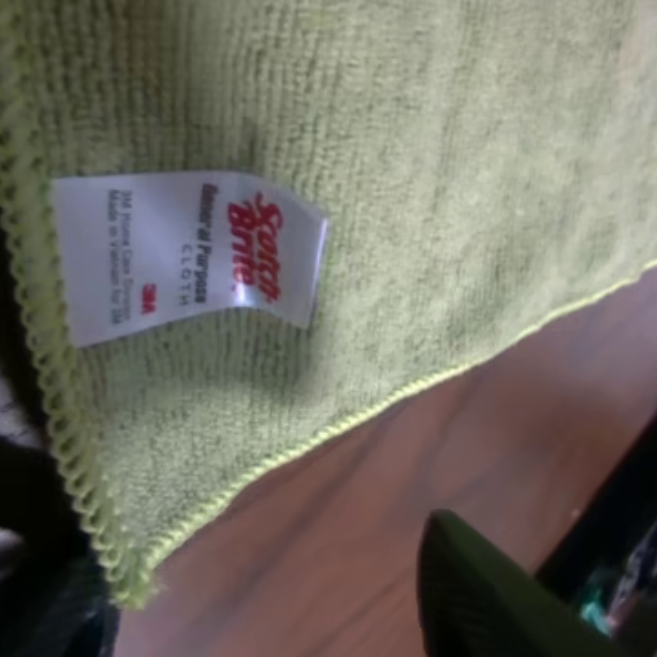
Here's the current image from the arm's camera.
**Question:** If the image were flipped top to bottom before planning, on which side, left or right, would the lime-green cloth at (510, 135) appear?
**Answer:** right

**Question:** If you stood in front of the camera facing into its lens, which hand would be on the side of the small white tag at (190, 243): right or left?
**Answer:** right

